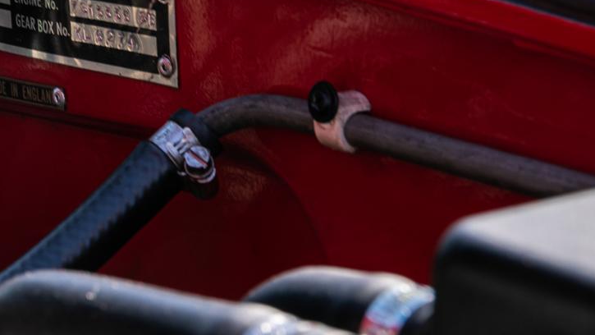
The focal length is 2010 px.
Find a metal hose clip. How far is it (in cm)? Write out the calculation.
Position in the image: (186, 154)
Edge pixels: (162, 125), (211, 184)
Apparent size = sqrt((211 - 162)^2 + (184 - 125)^2) = 77 px
Actual size ≈ 3.0 cm
Depth = focal length * actual size / apparent size = 2010 * 3.0 / 77 = 78.3 cm
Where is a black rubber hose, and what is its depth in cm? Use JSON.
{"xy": [405, 146], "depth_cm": 72.1}
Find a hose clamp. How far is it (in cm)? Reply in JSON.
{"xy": [391, 318], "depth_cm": 60.3}
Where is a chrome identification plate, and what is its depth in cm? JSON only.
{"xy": [41, 6], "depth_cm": 86.5}
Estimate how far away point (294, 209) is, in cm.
79.6
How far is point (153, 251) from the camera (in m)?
0.858
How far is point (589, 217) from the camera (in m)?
0.567
